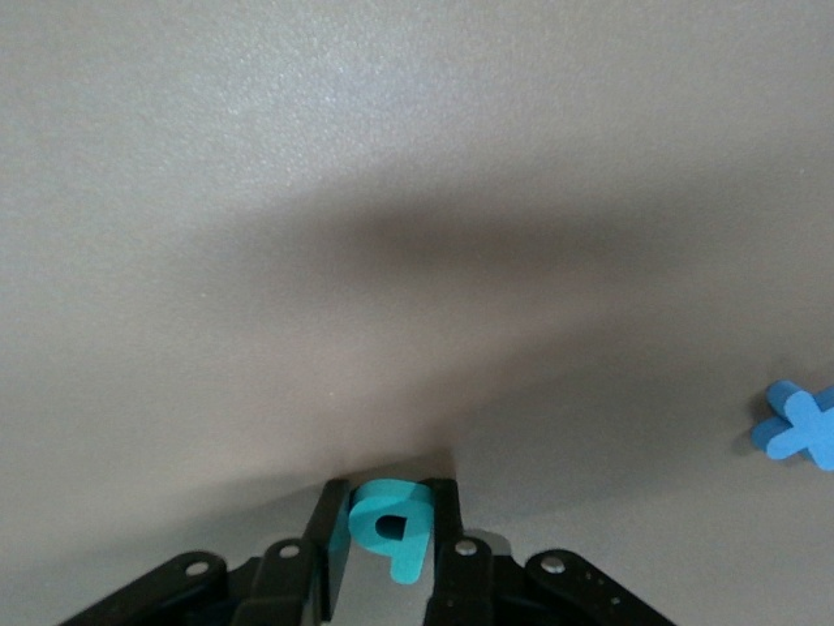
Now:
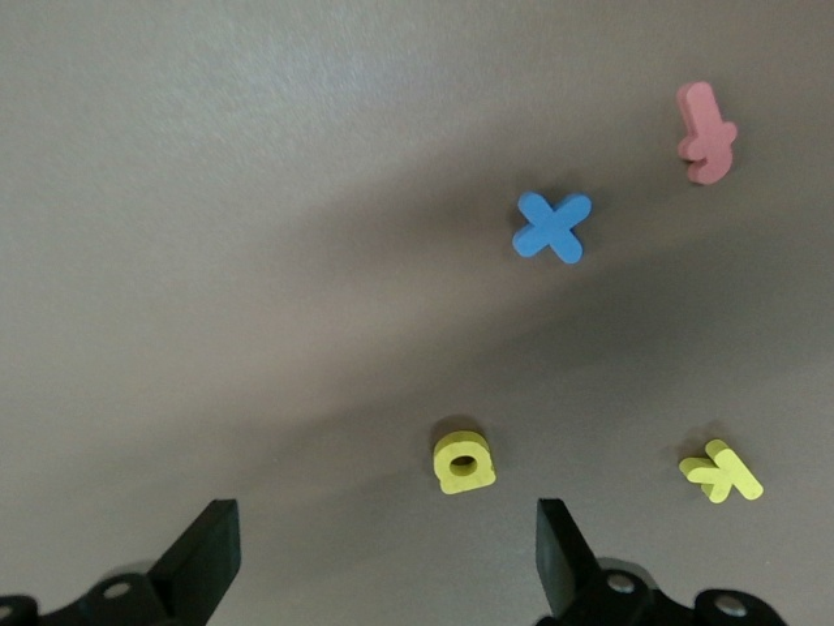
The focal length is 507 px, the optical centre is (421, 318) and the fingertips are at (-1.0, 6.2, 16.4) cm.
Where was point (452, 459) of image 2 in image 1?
out of view
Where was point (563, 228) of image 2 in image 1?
[828, 432]
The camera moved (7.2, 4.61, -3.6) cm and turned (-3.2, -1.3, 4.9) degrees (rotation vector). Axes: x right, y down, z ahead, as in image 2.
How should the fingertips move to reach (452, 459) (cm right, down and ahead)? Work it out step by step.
Same point in image 1: out of view, so can't triangulate
Depth by eye ≈ 21.1 cm
Right of the camera = (x - centre x) × depth / focal length = (452 - 421) × 21.1 / 507 = 1.3 cm
Down from the camera = (y - centre y) × depth / focal length = (459 - 318) × 21.1 / 507 = 5.9 cm
Offset = (right, down, depth) - fingertips = (1.3, 5.9, 21.1) - (-1.0, 6.2, 16.4) = (2.3, -0.3, 4.7) cm
Between the fingers? no
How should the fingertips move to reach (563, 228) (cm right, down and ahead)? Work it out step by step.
Same point in image 1: (828, 432)
Lens distortion: small
Without the rotation = (828, 432) rotated by (3.2, 1.3, -4.9) degrees = (851, 369)
Disparity in x = 851 - 563 = 288 px
Pixels from centre = 851 - 421 = 430 px
Depth = (focal length × move right - pixels from centre × move ahead) / disparity = (507 × 7.2 - 430 × (-3.6)) / 288 = (3650.4 - (-1548)) / 288 = 5198.4 / 288 = 18.0 cm
Right of the camera = (x - centre x) × depth / focal length = (563 - 421) × 18.0 / 507 = 5.0 cm
Down from the camera = (y - centre y) × depth / focal length = (228 - 318) × 18.0 / 507 = -3.2 cm
Offset = (right, down, depth) - fingertips = (5.0, -3.2, 18.0) - (-1.0, 6.2, 16.4) = (6.0, -9.4, 1.6) cm
Between the fingers? no
